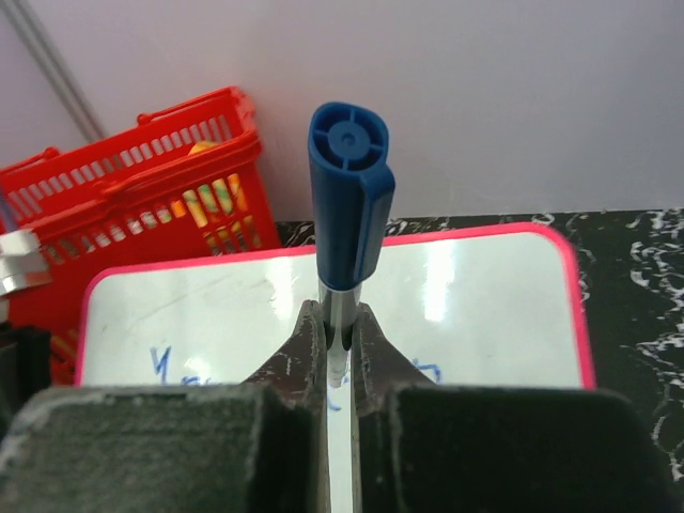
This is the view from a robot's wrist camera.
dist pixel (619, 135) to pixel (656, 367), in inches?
10.9

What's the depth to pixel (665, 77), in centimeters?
43.6

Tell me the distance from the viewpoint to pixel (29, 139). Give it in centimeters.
68.7

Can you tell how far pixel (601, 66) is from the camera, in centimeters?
45.0

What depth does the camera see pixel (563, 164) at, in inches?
20.8

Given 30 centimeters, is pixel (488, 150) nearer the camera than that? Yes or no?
no

